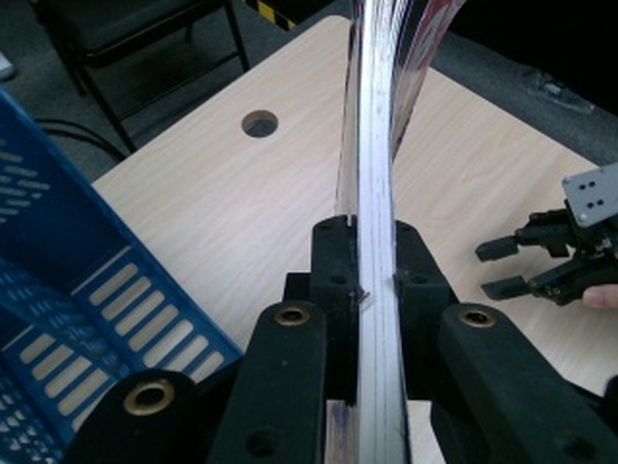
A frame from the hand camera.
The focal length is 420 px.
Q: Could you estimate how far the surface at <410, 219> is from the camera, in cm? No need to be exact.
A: 50 centimeters
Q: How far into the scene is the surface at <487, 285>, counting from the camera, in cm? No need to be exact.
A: 40 centimeters
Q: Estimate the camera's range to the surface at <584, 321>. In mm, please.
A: 437 millimeters
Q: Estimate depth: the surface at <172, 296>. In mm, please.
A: 463 millimeters
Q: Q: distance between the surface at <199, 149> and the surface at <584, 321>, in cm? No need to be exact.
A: 50 centimeters
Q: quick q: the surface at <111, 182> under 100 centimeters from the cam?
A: yes
